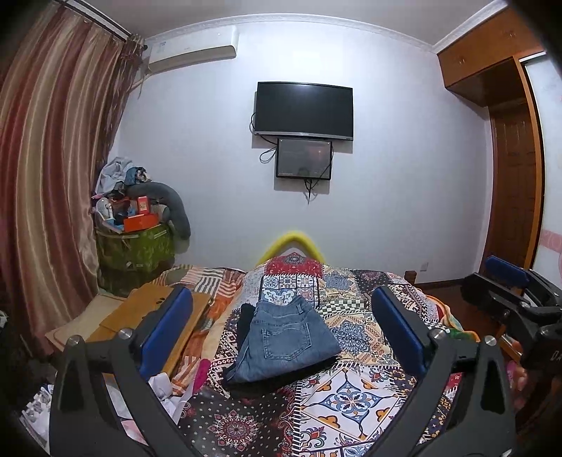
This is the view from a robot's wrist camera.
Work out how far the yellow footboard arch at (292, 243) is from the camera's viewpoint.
I'd estimate 167.4 cm.
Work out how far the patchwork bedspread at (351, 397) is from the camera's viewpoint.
I'd estimate 29.0 cm.
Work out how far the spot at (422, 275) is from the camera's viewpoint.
I'd estimate 175.7 cm.
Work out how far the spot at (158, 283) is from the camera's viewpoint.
I'd estimate 94.9 cm.
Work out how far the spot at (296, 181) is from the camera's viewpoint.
I'd estimate 160.0 cm.
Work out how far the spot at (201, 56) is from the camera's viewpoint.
I'd estimate 132.2 cm.
